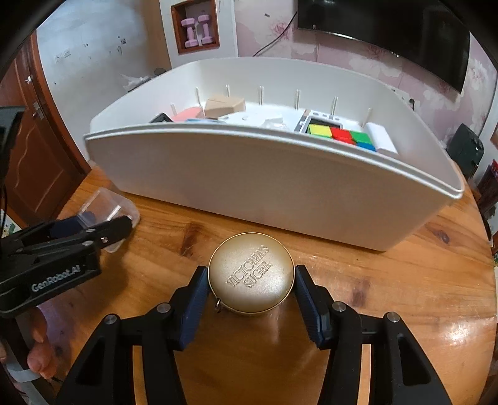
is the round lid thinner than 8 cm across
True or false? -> True
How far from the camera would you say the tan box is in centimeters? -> The tan box sits about 23.0 cm away.
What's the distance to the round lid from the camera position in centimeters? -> Estimated at 10.7 cm.
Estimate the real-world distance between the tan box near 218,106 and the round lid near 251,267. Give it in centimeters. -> About 22.7 cm apart.
